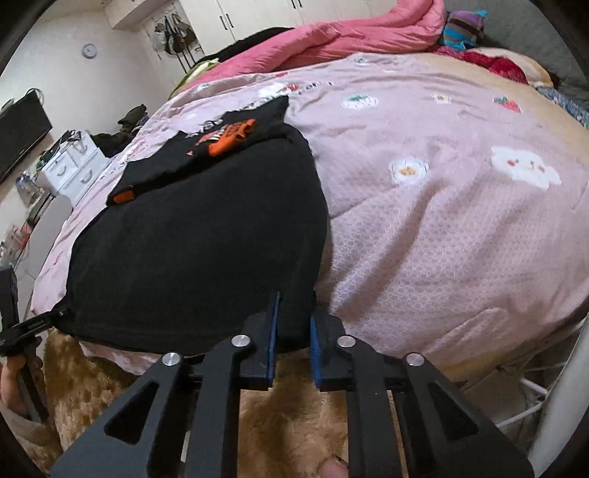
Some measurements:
From the camera's viewpoint, the closer of the spot at (426, 120) and the spot at (401, 149) is the spot at (401, 149).
From the lens, the spot at (451, 250) is about 11.1 cm away.
In this image, the depth of the spot at (441, 363) is roughly 10.5 cm.
Looking at the spot at (391, 153) and the spot at (242, 383), the camera sits closer to the spot at (242, 383).
